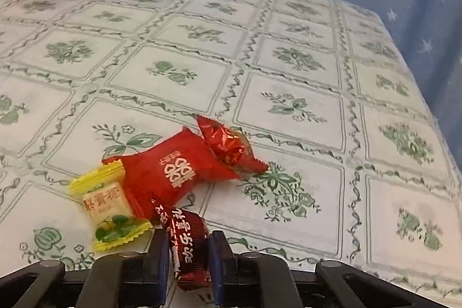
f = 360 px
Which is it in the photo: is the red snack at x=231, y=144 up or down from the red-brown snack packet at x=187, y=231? up
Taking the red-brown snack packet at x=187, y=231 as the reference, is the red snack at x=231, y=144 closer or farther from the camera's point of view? farther
